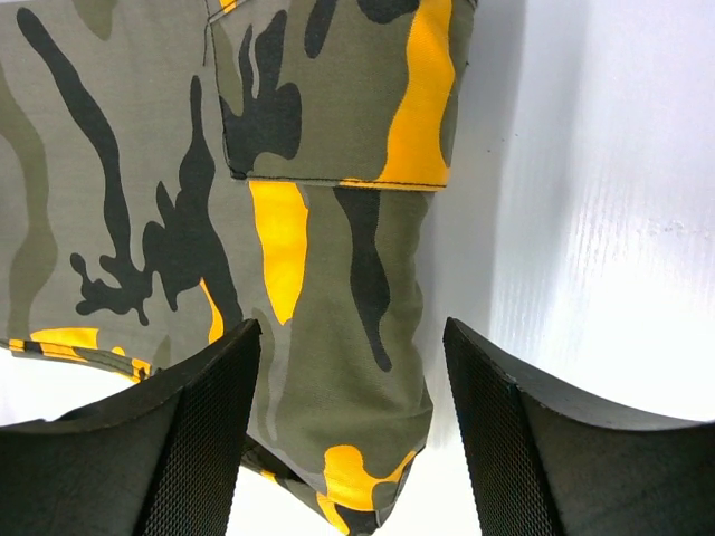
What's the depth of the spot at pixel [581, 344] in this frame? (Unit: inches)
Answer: about 8.2 in
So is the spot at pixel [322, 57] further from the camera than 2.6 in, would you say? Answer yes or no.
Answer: yes
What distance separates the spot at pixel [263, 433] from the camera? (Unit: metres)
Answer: about 0.215 m
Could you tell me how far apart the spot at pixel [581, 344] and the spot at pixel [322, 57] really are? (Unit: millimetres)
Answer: about 174 mm
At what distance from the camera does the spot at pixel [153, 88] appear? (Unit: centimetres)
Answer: about 22.6 cm
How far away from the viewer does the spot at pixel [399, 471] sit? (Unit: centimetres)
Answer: about 19.5 cm
